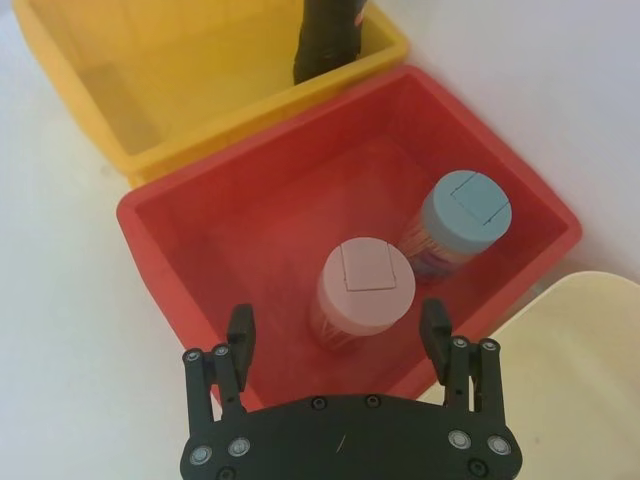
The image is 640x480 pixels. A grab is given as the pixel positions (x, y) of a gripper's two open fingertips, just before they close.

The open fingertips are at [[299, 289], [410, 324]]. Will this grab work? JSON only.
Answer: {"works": true}

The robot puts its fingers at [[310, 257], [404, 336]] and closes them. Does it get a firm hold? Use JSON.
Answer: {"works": true}

